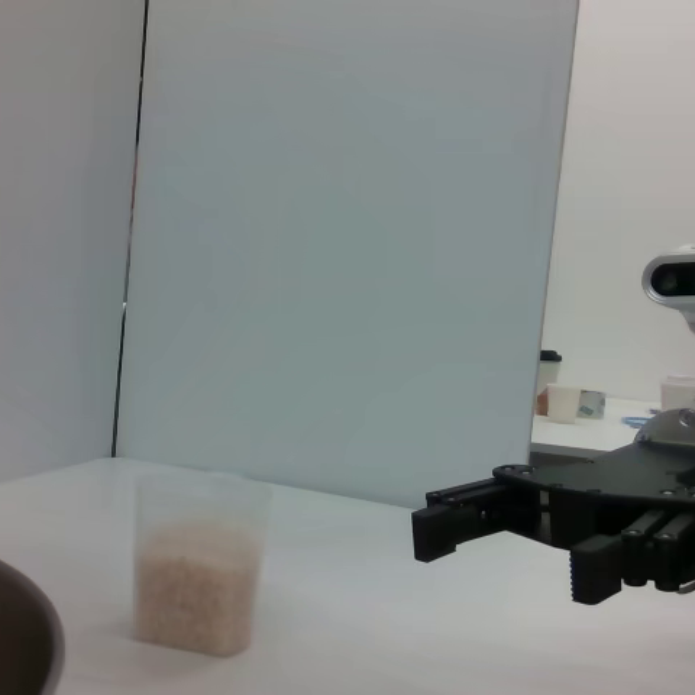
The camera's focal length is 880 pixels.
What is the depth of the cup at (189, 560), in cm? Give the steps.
Physical span ≈ 6.2 cm
Edge pixels: (135, 554), (260, 570)
Apparent span = sqrt((260 - 135)^2 + (570 - 554)^2) = 126 px
Distance = focal length * physical span / apparent span = 880 * 6.2 / 126 = 43.3 cm
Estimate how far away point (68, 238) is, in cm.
79.7
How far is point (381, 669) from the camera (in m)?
0.434
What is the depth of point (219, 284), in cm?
85.4
